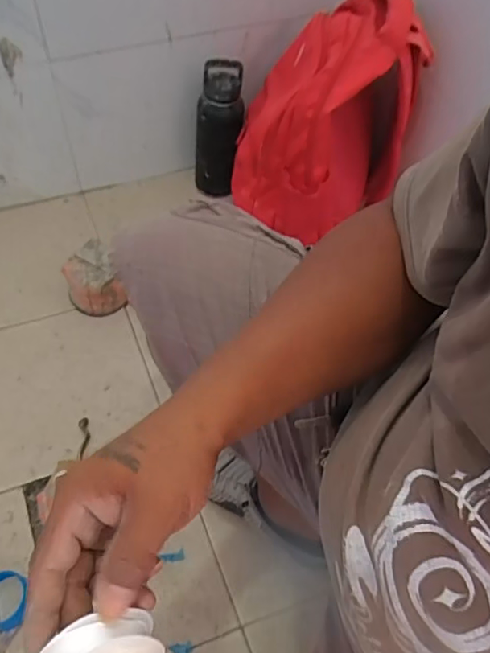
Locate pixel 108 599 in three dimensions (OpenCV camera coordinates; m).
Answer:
(-0.071, 0.142, 0.261)

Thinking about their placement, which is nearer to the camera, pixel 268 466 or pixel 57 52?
pixel 268 466

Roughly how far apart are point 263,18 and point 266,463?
873 millimetres

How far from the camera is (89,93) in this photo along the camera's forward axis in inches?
41.19

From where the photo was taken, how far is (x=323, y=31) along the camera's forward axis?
938 mm

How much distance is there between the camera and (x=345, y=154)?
0.91 m

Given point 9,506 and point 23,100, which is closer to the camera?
point 9,506

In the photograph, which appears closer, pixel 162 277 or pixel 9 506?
pixel 162 277

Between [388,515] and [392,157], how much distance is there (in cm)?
89.3

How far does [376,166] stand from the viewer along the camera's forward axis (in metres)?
1.04

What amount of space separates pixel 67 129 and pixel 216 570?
0.87 m

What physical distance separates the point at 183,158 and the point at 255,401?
999mm

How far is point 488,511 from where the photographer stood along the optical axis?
0.25m

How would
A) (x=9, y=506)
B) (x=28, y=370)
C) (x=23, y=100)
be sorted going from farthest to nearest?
(x=23, y=100), (x=28, y=370), (x=9, y=506)

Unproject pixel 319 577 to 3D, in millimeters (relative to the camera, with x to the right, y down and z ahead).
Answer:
(106, 363, 743)

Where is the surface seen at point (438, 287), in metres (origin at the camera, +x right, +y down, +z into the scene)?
(0.111, -0.021, 0.316)

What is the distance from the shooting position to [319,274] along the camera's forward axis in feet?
1.19

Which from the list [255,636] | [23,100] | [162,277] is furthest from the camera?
[23,100]

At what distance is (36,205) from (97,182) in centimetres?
14.1

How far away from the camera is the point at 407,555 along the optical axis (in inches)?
10.77

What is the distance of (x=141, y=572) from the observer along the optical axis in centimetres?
26.7

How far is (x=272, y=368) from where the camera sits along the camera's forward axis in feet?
1.13

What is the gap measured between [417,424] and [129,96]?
98.1 cm
